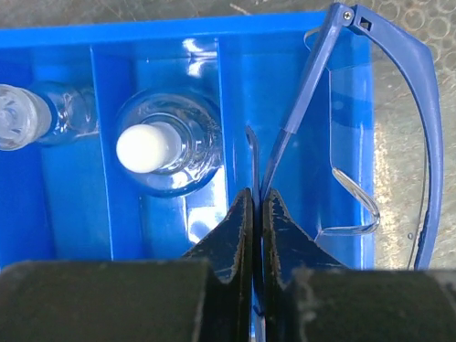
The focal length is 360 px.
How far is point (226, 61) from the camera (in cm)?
24.7
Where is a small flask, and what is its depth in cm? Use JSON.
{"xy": [170, 133], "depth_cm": 21.8}
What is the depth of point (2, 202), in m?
0.253
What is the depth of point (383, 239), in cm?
30.6
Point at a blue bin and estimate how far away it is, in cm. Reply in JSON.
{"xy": [67, 202], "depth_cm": 30.3}
